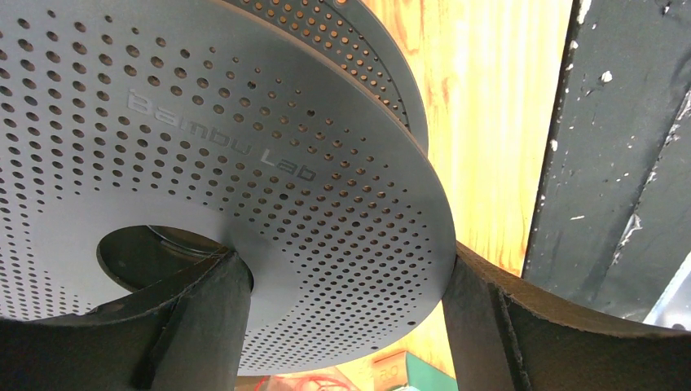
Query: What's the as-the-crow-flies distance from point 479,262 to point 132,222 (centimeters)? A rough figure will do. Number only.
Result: 11
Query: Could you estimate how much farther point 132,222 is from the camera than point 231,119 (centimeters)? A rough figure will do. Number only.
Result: 2
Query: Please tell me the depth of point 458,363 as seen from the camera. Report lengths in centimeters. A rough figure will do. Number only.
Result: 12
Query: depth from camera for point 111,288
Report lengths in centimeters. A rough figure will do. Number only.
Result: 13
